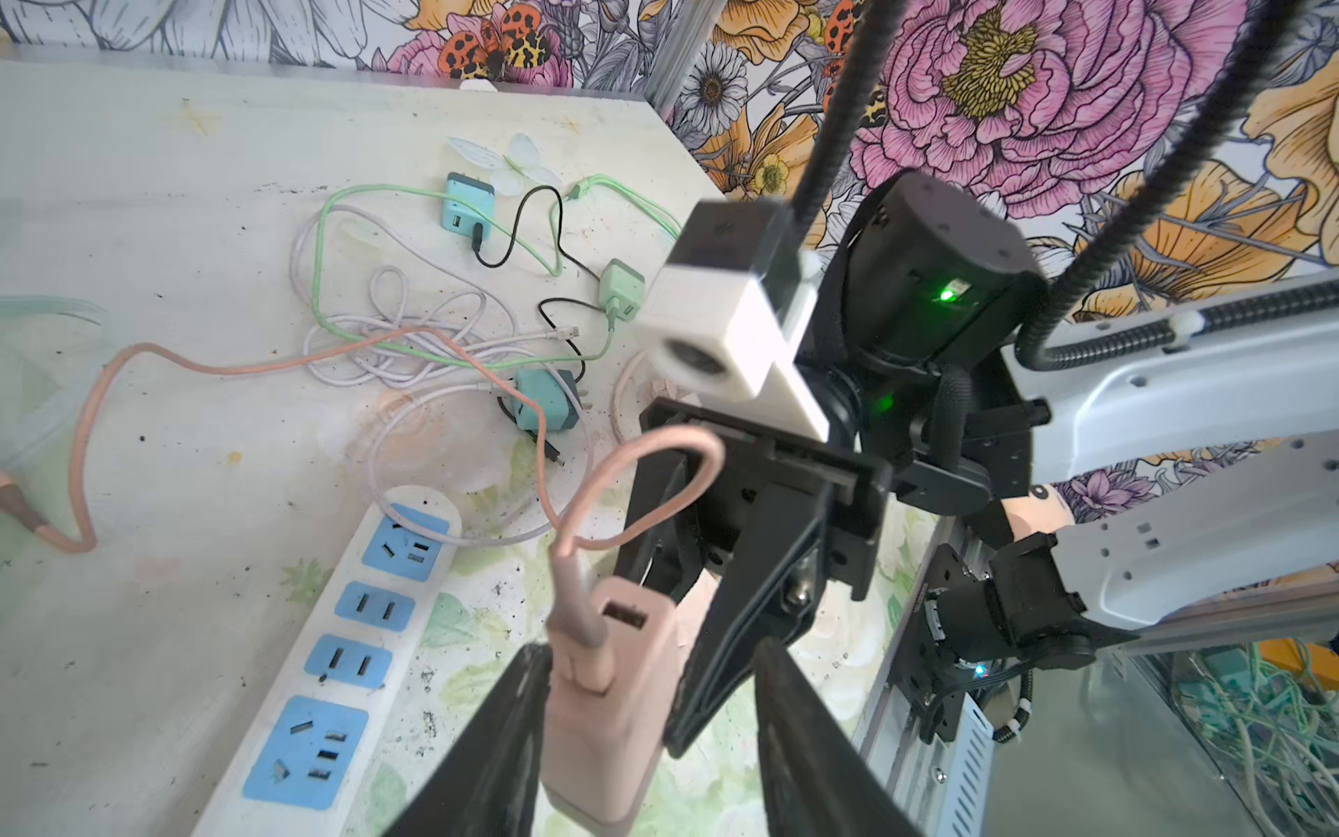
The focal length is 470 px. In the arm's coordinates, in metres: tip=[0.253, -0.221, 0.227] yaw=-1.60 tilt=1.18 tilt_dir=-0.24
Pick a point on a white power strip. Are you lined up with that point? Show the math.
White power strip: pixel (290, 782)
Where the gripper would land if it went straight down: (455, 750)
Gap right in the image: about -0.068 m
Gap up in the image: about -0.014 m
Image right, in the arm's axes = (cos(yaw), sin(yaw)) = (cos(-1.60), sin(-1.60)) = (-0.029, -1.000)
Image up, in the arm's axes = (-sin(yaw), cos(yaw)) = (1.000, -0.029)
Move = gap right * image right + gap up * image up = -0.068 * (-0.029, -1.000) + (-0.014) * (1.000, -0.029) = (-0.012, 0.068) m
Goal = tip + move = (0.253, -0.221) + (-0.012, 0.068) = (0.241, -0.153) m
Length of the move = sqrt((-0.012)^2 + 0.068^2) = 0.069 m
Lined up (within 0.02 m)? 0.069 >= 0.02, so no
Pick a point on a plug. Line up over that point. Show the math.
Plug: pixel (602, 727)
Where the gripper would land if it went straight down: (455, 750)
Gap right in the image: about -0.001 m
Gap up in the image: about -0.007 m (as if seen from straight overhead; perspective puts the point's pixel above the landing spot)
Image right, in the arm's axes = (cos(yaw), sin(yaw)) = (cos(-1.60), sin(-1.60)) = (-0.029, -1.000)
Image up, in the arm's axes = (-sin(yaw), cos(yaw)) = (1.000, -0.029)
Move = gap right * image right + gap up * image up = -0.001 * (-0.029, -1.000) + (-0.007) * (1.000, -0.029) = (-0.007, 0.001) m
Goal = tip + move = (0.253, -0.221) + (-0.007, 0.001) = (0.246, -0.220) m
Length of the move = sqrt((-0.007)^2 + 0.001^2) = 0.007 m
Lined up already (within 0.02 m)? 0.007 < 0.02, so yes
